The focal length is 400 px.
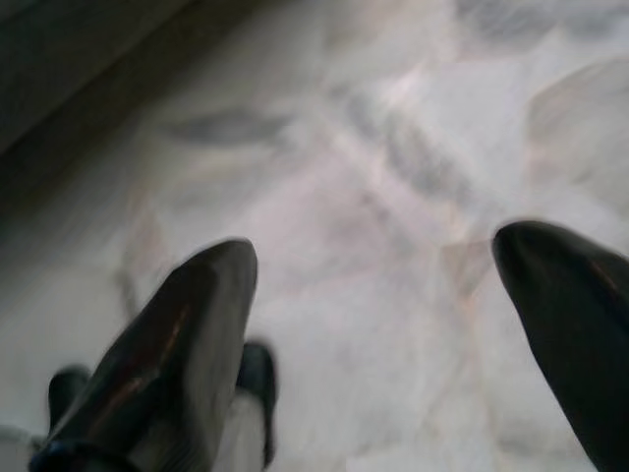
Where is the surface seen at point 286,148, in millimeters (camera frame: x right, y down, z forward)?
(-56, -148, 751)

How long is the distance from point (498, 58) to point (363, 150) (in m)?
0.359

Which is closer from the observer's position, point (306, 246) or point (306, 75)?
point (306, 246)

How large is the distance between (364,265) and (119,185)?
521 mm

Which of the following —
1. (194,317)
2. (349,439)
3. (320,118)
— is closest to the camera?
(194,317)

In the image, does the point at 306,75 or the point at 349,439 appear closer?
the point at 349,439

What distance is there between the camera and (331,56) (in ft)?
2.672

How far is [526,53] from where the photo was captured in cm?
81.9

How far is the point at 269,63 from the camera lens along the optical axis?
83.7 centimetres

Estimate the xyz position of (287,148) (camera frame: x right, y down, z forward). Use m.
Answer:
(-0.054, -0.147, 0.751)

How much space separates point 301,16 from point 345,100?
236 millimetres

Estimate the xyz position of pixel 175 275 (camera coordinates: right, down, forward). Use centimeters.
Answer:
(-2.6, 0.9, 7.5)

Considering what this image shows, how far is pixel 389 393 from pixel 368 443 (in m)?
0.084

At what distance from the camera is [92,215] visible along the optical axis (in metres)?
0.790

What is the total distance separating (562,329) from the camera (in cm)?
7.7

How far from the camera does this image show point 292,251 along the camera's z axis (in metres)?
0.676

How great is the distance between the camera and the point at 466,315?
66.8 cm

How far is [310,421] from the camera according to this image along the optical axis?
623 mm

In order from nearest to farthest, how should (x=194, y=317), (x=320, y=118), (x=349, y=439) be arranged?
(x=194, y=317) < (x=349, y=439) < (x=320, y=118)

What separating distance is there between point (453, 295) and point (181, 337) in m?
0.670

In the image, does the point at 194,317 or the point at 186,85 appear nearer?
the point at 194,317

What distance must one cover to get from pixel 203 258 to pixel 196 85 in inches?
34.07

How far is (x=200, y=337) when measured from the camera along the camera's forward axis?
6.3 centimetres
